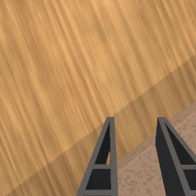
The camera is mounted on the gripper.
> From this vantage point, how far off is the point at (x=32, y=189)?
7.6 inches
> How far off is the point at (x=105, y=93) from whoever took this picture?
7.8 inches
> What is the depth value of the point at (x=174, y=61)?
7.9 inches
